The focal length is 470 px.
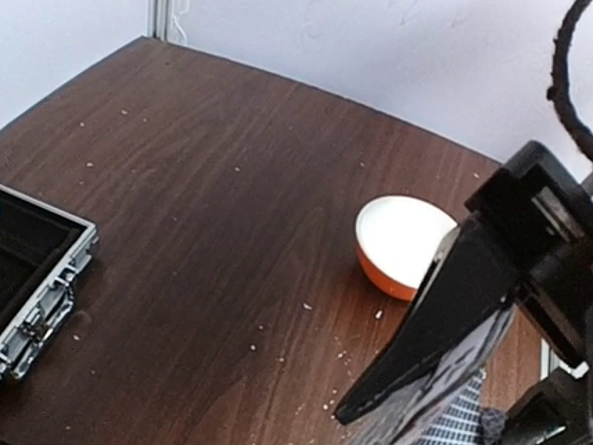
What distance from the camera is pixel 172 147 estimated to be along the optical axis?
0.544 m

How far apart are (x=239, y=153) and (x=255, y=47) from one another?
0.302 meters

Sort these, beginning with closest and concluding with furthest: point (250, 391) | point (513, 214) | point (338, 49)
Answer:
1. point (513, 214)
2. point (250, 391)
3. point (338, 49)

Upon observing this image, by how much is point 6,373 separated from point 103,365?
81 millimetres

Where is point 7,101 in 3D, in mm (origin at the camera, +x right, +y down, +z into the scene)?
(-376, -165, 519)

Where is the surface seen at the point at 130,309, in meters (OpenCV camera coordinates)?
(-0.144, 0.073, 0.381)

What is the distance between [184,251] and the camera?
43.8 centimetres

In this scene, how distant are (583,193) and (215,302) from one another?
33.9cm

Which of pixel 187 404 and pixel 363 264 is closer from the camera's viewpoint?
pixel 187 404

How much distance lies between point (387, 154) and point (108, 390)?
451 mm

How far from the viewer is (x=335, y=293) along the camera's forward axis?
0.434 m

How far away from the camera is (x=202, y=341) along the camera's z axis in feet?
1.225

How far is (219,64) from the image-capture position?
0.711m

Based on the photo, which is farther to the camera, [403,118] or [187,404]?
[403,118]

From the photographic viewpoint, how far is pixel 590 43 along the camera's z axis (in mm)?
536

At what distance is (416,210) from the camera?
1.512 feet

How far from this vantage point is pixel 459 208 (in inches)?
22.21

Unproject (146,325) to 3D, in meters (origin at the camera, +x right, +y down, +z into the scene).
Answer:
(-0.128, 0.085, 0.374)

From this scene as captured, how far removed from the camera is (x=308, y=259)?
0.457 metres

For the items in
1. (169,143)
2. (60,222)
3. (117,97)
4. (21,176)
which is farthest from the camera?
(117,97)

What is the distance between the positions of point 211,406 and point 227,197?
23.5 centimetres

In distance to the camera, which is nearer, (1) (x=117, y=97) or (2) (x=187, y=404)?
(2) (x=187, y=404)

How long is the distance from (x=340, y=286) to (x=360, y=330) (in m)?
0.051
